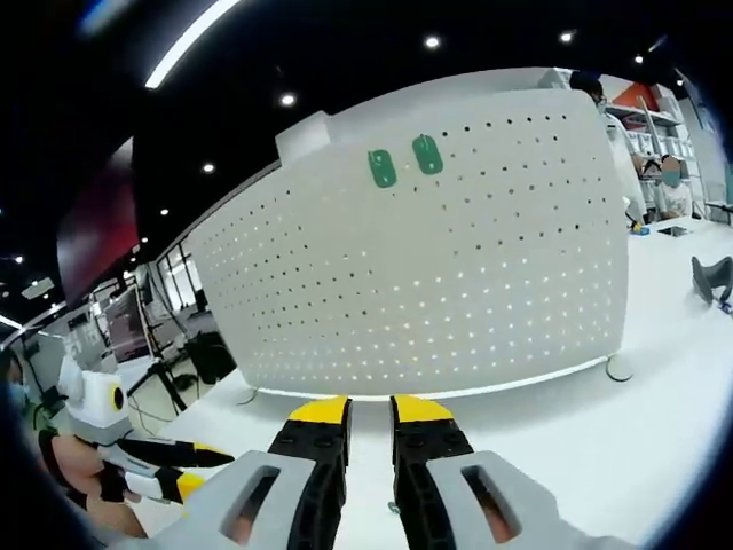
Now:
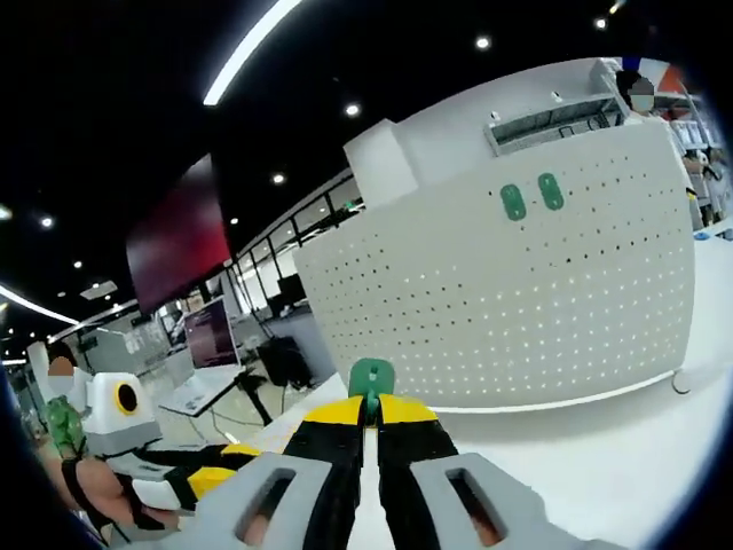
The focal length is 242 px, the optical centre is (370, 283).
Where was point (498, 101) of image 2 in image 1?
[441, 100]
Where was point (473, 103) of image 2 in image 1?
[411, 100]
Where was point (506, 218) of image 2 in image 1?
[375, 185]
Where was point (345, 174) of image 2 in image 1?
[274, 165]
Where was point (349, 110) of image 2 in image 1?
[285, 100]
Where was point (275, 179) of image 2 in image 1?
[205, 168]
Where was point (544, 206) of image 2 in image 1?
[419, 170]
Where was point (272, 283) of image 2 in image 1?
[195, 276]
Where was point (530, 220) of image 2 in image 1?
[405, 188]
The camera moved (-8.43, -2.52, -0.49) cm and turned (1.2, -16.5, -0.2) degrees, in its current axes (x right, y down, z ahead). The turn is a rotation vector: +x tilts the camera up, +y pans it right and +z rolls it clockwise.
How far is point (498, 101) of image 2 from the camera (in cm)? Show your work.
Match in image 1: (441, 100)
Lens distortion: too large to triangulate
Estimated depth ≈ 180.4 cm
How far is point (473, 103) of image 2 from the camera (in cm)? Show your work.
Match in image 1: (411, 100)
Lens distortion: too large to triangulate
Estimated depth ≈ 196.6 cm
